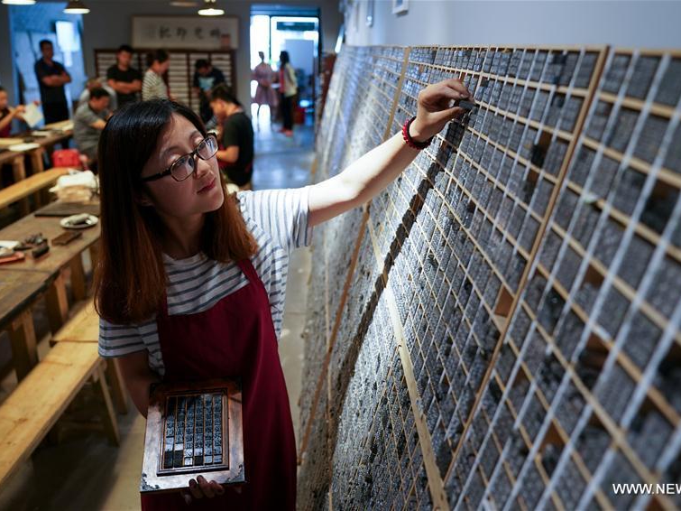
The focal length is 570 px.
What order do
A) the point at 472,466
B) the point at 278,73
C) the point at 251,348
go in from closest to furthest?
the point at 472,466, the point at 251,348, the point at 278,73

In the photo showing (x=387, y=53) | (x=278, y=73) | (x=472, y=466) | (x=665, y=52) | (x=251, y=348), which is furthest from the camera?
(x=278, y=73)

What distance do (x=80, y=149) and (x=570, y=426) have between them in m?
6.88

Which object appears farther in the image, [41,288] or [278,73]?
[278,73]

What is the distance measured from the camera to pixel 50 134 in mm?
8115

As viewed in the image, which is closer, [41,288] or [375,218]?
[375,218]

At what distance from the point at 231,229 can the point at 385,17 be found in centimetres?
341

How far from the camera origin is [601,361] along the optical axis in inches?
22.2

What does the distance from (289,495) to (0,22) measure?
13.4 metres

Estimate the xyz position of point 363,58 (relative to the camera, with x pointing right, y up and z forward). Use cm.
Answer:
(16, 136, 390)

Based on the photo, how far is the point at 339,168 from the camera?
12.0ft

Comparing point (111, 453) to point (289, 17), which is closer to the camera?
point (111, 453)

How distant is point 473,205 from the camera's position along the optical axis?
0.99 metres

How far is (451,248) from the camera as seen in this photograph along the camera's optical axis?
1052mm

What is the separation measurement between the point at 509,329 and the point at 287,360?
135 inches

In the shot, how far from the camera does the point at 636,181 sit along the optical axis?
1.81ft

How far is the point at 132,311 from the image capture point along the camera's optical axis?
1520 mm

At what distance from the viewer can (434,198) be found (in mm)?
1252

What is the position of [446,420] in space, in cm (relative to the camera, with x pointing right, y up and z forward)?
(17, -26, 91)

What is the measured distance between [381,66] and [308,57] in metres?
13.4

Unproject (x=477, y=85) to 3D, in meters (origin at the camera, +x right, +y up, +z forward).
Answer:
(0.27, 0.33, 1.11)

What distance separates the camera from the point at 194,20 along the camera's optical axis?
1218 centimetres

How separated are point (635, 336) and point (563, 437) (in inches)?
5.6
